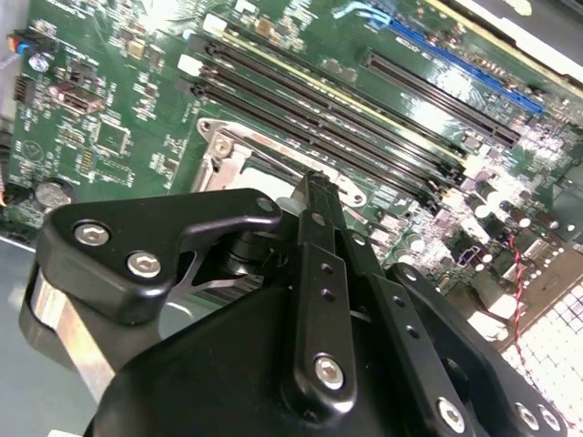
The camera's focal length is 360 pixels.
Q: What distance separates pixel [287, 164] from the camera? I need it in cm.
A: 19.8 cm
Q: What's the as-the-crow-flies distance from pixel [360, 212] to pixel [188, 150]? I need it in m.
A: 0.105 m
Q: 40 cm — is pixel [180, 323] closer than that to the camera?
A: yep
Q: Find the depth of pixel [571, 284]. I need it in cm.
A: 19.1 cm
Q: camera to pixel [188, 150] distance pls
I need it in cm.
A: 20.0 cm
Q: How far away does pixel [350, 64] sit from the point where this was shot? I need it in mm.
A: 177 mm
